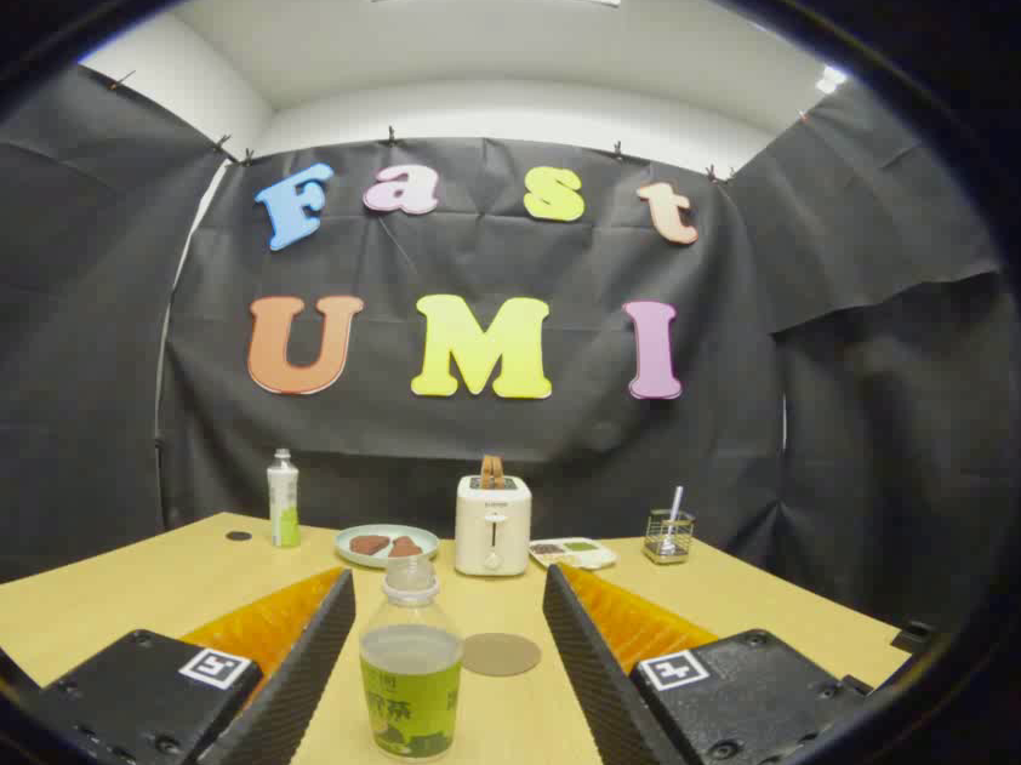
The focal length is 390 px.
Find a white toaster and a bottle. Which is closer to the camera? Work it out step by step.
White toaster: at (492, 524), depth ≈ 58.3 cm
Bottle: at (410, 663), depth ≈ 15.8 cm
Compare the depths: 15.8 < 58.3
Answer: bottle
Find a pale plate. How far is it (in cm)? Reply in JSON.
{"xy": [352, 544], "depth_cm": 66.7}
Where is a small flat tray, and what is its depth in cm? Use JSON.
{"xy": [574, 553], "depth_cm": 64.9}
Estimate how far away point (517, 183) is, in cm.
91.4
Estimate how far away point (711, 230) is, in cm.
89.7
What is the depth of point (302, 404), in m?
0.870
